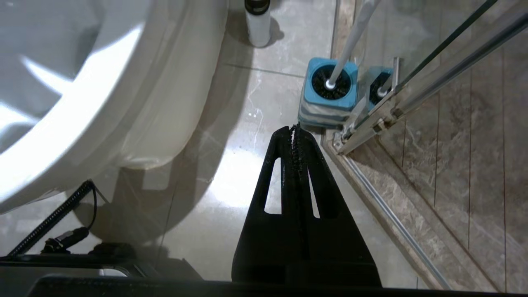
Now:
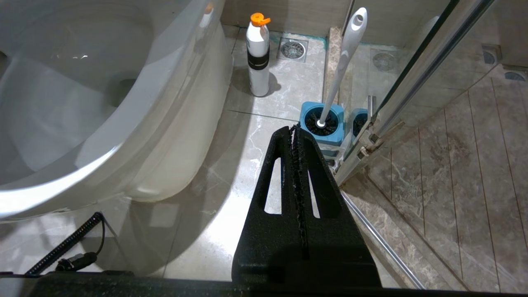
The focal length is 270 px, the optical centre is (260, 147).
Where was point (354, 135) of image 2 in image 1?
[371, 102]
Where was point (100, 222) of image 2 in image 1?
[90, 191]
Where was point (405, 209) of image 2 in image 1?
[416, 177]
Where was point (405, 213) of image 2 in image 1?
[415, 181]
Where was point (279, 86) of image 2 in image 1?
[281, 35]
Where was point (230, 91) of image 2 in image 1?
[225, 41]
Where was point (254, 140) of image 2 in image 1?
[253, 100]
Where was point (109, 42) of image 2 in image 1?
out of view
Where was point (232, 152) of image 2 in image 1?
[228, 113]
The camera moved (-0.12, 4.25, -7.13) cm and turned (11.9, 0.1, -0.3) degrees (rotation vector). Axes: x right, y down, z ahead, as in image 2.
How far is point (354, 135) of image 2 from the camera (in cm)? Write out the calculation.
Match in image 1: (371, 102)
Lens distortion: small
With the camera's turn undone = (371, 102) rotated by (-11.9, -0.1, 0.3) degrees = (369, 159)
Parallax in y = 159 − 135 = 24 px
Pixels from centre = 159 − 147 = 12 px
Depth = (focal length × move down − pixels from centre × move ahead) ÷ parallax = (270 × 4.25 − 12 × (-7.13)) ÷ 24 = (1147.5 − (-85.56)) ÷ 24 = 1233.06 ÷ 24 = 51.4 cm
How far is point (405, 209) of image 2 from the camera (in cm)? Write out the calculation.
Match in image 1: (416, 177)
Lens distortion: small
With the camera's turn undone = (416, 177) rotated by (-11.9, -0.1, 0.3) degrees = (422, 237)
Parallax in y = 237 − 209 = 28 px
Pixels from centre = 237 − 147 = 90 px
Depth = (focal length × move down − pixels from centre × move ahead) ÷ parallax = (270 × 4.25 − 90 × (-7.13)) ÷ 28 = (1147.5 − (-641.7)) ÷ 28 = 1789.2 ÷ 28 = 63.9 cm
